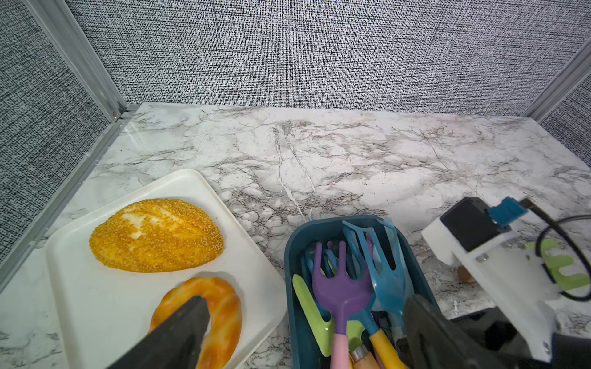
Operator: If arms enter from the left and right edges of the photo and the nearer arm always does the grasp, should the left arm take the white tray @ (107, 300)?
Robot: yes
Operator: Was the camera aimed too far right to have the white tray @ (107, 300) centred?
Robot: yes
